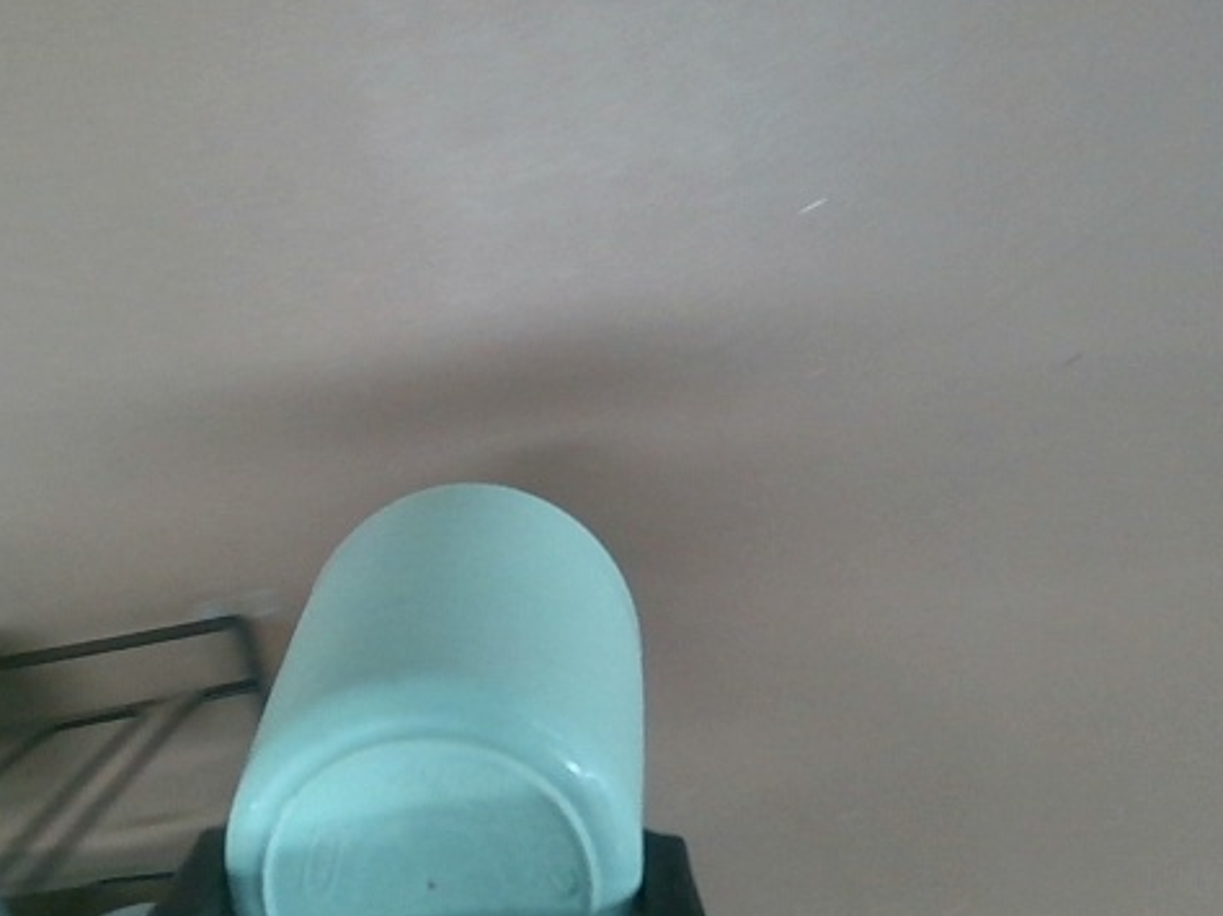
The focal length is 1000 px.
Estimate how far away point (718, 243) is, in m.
0.351
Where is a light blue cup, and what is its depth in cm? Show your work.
Position in the image: (437, 824)
Edge pixels: (246, 770), (641, 770)
Size in pixels = 641 - 246 = 395 px
Physical size ≈ 5.3 cm
Depth = focal length * physical size / size in pixels = 1000 * 5.3 / 395 = 13.4 cm
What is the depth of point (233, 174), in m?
0.348
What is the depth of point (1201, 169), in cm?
34.0
